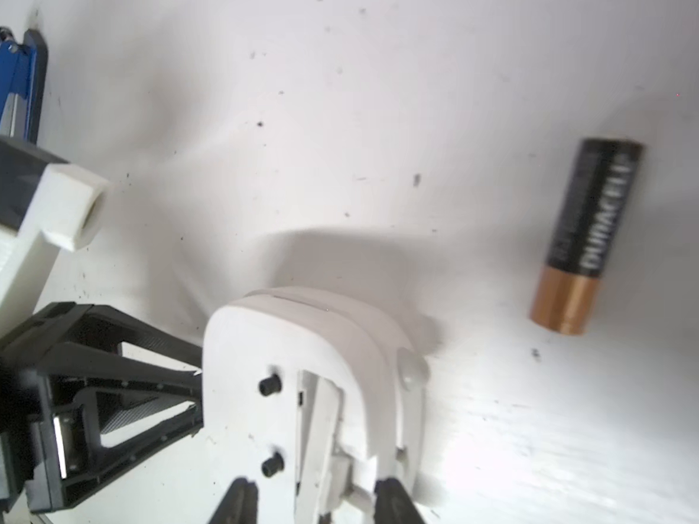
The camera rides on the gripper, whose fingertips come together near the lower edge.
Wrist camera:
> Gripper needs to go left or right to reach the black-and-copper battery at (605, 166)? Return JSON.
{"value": "right"}
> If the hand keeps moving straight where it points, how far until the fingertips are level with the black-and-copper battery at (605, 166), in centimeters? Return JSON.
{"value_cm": 3.5}
